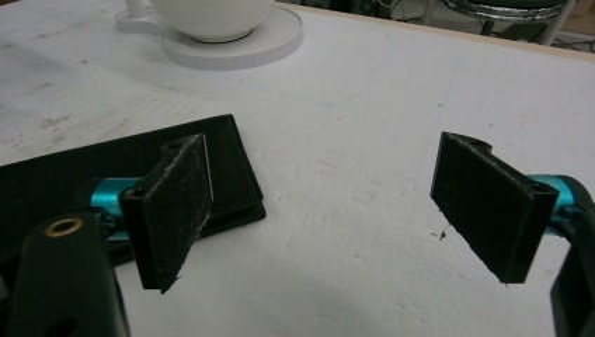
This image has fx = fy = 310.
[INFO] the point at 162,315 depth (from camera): 14.6 centimeters
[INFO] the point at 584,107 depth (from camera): 25.5 centimeters
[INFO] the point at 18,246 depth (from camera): 15.2 centimeters
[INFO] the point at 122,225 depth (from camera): 7.6 centimeters
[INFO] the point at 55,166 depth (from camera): 19.3 centimeters
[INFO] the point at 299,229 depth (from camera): 17.7 centimeters
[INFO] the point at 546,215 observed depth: 6.8 centimeters
